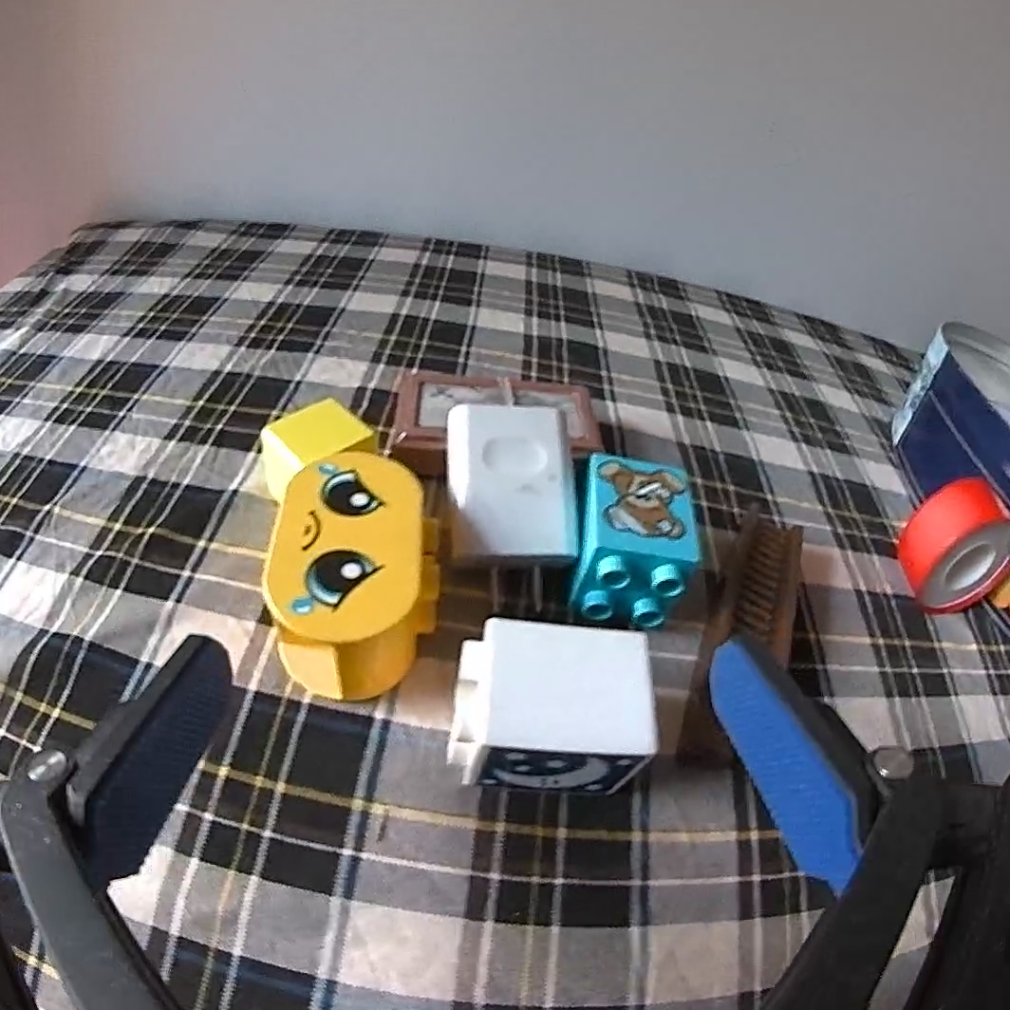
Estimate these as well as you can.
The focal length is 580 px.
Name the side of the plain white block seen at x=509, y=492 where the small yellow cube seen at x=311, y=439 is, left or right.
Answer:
Left.
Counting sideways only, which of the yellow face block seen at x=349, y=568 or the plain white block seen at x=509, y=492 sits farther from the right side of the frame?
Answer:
The yellow face block.
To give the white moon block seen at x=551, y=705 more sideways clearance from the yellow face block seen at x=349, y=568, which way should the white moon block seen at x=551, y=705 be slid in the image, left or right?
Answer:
Right.
